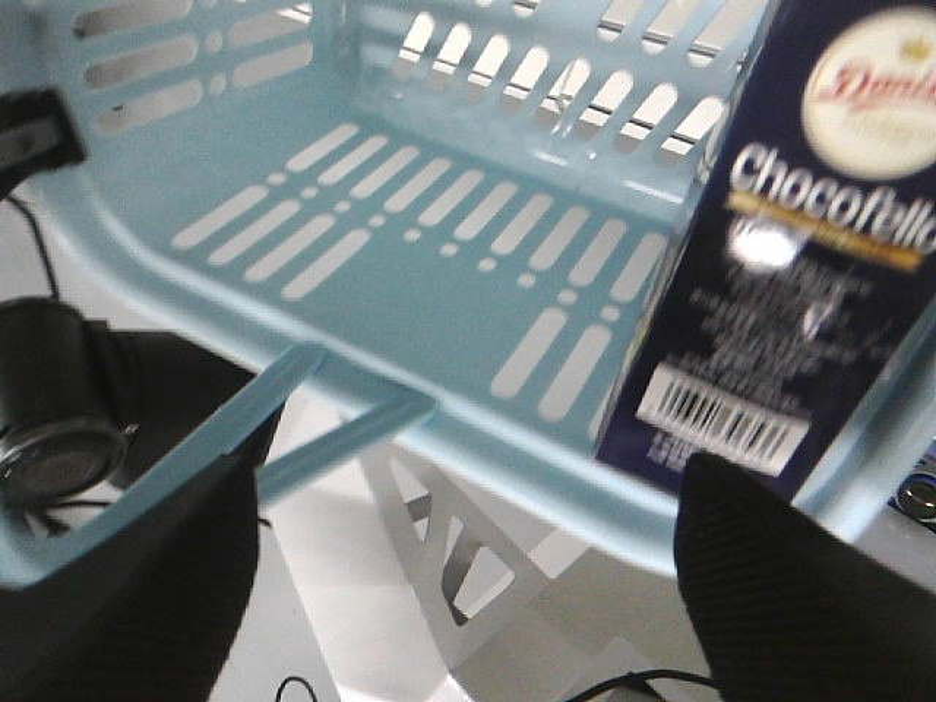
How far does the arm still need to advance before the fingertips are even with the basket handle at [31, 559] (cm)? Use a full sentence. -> Looking down the gripper's axis, the fingertips are behind the basket handle at [31, 559] by 4.0 centimeters.
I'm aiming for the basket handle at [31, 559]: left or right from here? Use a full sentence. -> In the photo, the basket handle at [31, 559] is found to the left of the gripper.
